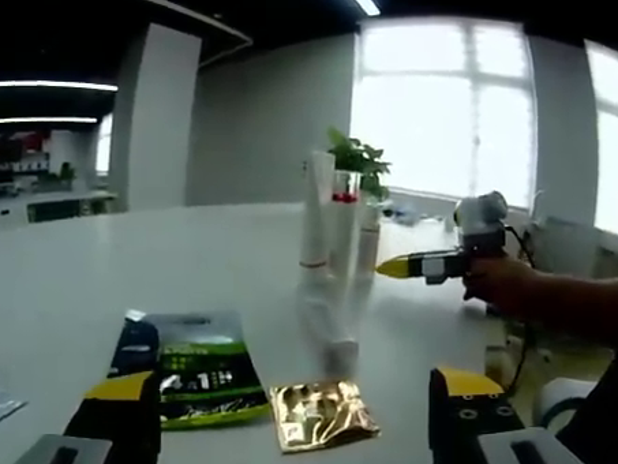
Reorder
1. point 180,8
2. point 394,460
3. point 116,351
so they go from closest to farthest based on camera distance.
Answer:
point 394,460, point 116,351, point 180,8

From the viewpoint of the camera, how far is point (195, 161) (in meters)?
3.451

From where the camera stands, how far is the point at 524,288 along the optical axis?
273 mm

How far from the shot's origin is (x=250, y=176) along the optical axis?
3.053m

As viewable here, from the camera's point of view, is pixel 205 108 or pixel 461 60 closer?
pixel 461 60

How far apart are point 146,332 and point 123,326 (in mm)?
33

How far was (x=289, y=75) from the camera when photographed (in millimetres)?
2737

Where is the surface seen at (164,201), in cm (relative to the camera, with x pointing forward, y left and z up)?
(265.8, 145.6, 32.2)

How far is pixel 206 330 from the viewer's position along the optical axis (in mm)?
252

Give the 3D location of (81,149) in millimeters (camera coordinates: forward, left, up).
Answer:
(3711, 3906, 1492)

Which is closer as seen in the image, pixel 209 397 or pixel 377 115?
pixel 209 397

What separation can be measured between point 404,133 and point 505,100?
998 millimetres

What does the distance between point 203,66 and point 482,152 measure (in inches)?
138.96

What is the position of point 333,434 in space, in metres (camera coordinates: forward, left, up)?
(0.146, -0.017, -0.124)

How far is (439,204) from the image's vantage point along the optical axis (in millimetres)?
2233

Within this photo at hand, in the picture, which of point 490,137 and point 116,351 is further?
point 490,137

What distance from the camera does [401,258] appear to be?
372 mm

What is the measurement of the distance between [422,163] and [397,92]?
686 millimetres

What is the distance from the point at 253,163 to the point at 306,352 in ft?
9.749

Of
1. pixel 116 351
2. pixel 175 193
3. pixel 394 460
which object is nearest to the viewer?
pixel 394 460

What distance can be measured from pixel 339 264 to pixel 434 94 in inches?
92.78

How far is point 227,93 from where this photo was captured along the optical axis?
10.352 ft

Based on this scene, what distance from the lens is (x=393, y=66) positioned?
227.7 cm
